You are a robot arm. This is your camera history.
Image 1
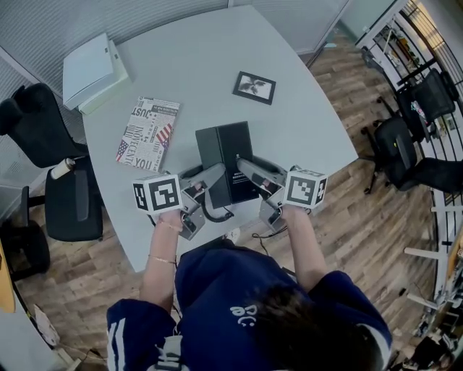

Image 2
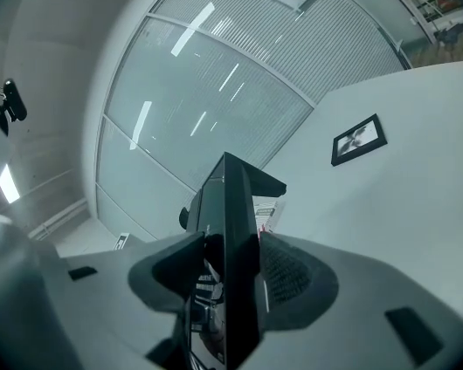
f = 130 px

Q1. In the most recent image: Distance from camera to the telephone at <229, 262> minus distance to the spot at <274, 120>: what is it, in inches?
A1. -27.3 inches.

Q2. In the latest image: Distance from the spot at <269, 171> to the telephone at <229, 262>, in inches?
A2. 28.8 inches.

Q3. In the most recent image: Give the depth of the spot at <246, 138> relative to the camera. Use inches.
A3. 34.2 inches.

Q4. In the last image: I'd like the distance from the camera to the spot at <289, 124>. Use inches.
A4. 30.5 inches.

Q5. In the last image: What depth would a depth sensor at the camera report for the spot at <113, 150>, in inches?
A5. 44.9 inches.

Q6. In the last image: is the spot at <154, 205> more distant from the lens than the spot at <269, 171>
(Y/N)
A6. Y.

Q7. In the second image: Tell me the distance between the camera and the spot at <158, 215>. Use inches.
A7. 55.4 inches.

